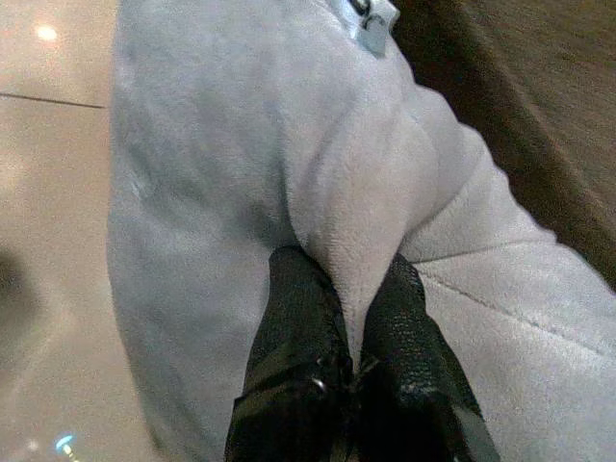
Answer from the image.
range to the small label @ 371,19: 85 millimeters
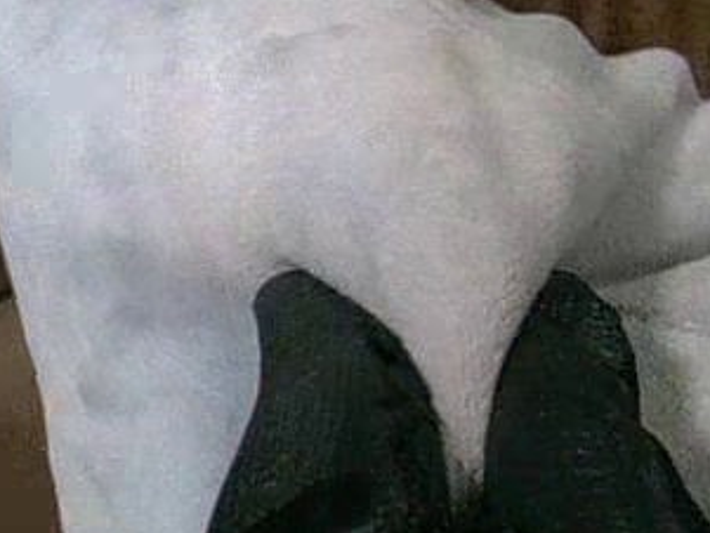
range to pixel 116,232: 124 millimeters
